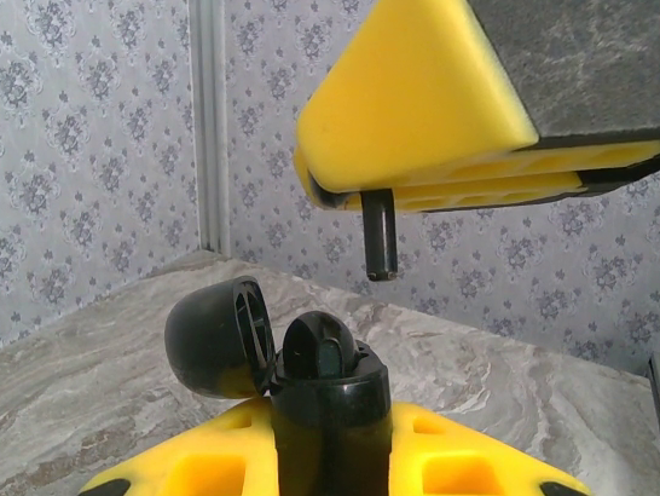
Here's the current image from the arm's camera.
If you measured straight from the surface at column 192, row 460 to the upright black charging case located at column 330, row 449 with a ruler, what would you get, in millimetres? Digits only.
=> 19
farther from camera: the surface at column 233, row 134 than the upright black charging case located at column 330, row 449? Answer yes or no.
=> Yes.
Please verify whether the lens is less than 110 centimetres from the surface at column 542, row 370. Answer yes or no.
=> Yes.
